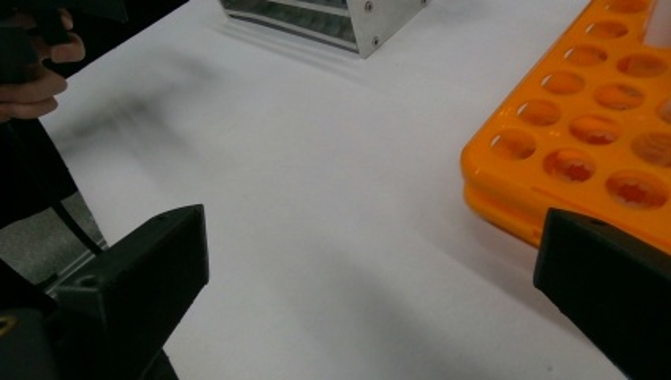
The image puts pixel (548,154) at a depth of fourteen centimetres.
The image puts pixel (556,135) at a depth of fourteen centimetres.
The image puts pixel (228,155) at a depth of twenty-eight centimetres.
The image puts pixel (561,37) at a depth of eighteen centimetres.
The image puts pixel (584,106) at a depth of fifteen centimetres.
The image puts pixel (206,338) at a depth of nineteen centimetres.
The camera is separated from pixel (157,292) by seven centimetres.
